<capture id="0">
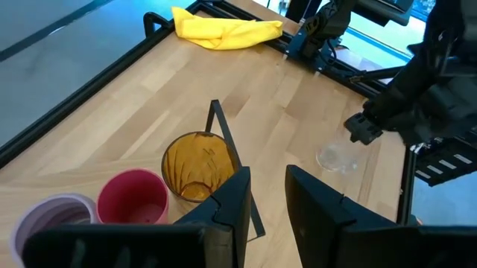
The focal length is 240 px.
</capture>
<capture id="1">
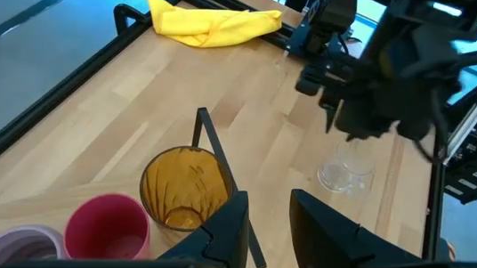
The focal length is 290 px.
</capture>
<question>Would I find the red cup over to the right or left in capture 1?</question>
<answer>Left</answer>
